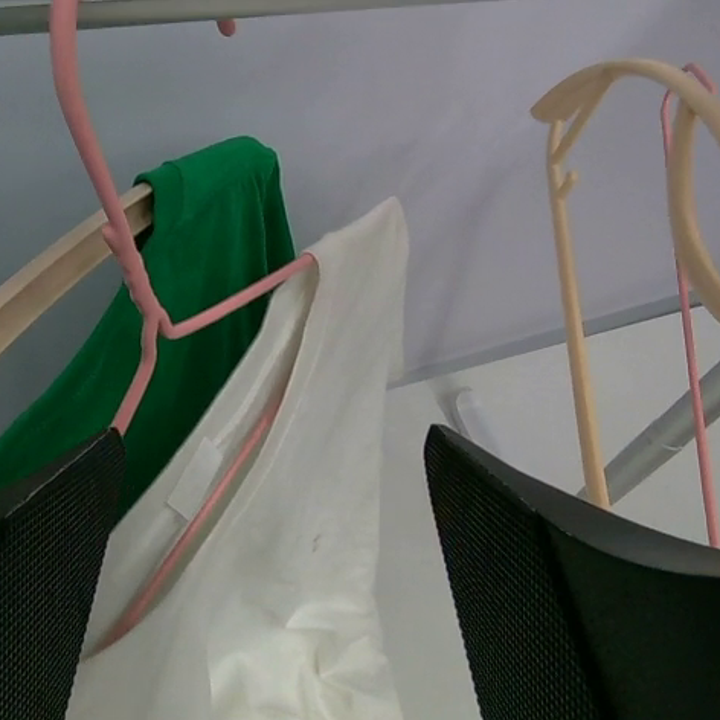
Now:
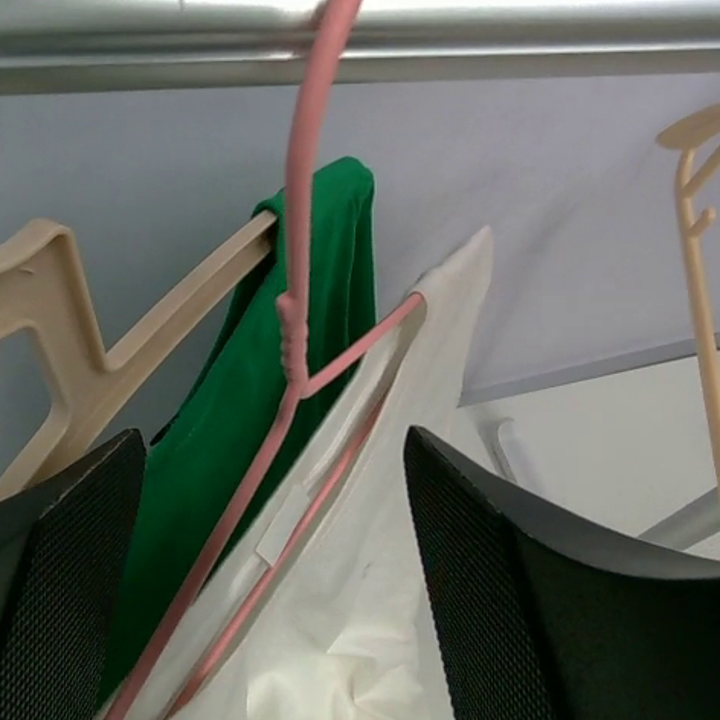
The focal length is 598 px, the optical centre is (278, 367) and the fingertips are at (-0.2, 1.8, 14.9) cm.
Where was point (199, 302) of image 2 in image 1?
[77, 264]
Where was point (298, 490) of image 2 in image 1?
[207, 444]
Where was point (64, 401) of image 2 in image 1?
out of view
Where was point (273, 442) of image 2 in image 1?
[142, 378]
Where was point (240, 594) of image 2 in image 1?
[157, 546]
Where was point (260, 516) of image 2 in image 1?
[166, 468]
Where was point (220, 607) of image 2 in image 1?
[133, 555]
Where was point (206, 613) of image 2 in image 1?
[120, 558]
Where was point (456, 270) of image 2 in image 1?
[356, 236]
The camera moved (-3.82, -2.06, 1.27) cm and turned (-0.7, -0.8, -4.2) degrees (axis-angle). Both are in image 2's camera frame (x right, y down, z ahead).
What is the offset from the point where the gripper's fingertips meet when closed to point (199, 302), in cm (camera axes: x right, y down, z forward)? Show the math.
In image 1: (77, 264)
Lens distortion: small
With the camera's turn undone = (77, 264) rotated by (0.7, 0.8, 4.2) degrees = (94, 243)
Parallax in x = 94 - 199 = -105 px
Pixels from centre = 94 - 278 = -184 px
Depth = (focal length · move right - pixels from centre · move ahead) / parallax = (598 · (-3.82) - (-184) · 1.27) / (-105) = (-2284.36 - (-233.68)) / (-105) = -2050.68 / (-105) = 19.5 cm
Right of the camera = (x - centre x) · depth / focal length = (199 - 278) · 19.5 / 598 = -2.6 cm
Down from the camera = (y - centre y) · depth / focal length = (302 - 367) · 19.5 / 598 = -2.1 cm
Offset = (right, down, depth) - fingertips = (-2.6, -2.1, 19.5) - (-0.2, 1.8, 14.9) = (-2.4, -3.9, 4.6) cm
Between the fingers? no
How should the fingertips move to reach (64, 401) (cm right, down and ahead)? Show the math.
In image 1: out of view, so can't triangulate
Depth ≈ 14.3 cm
Right of the camera = (x - centre x) · depth / focal length = (64 - 278) · 14.3 / 598 = -5.1 cm
Down from the camera = (y - centre y) · depth / focal length = (401 - 367) · 14.3 / 598 = 0.8 cm
Offset = (right, down, depth) - fingertips = (-5.1, 0.8, 14.3) - (-0.2, 1.8, 14.9) = (-4.9, -1.0, -0.6) cm
Between the fingers? maybe
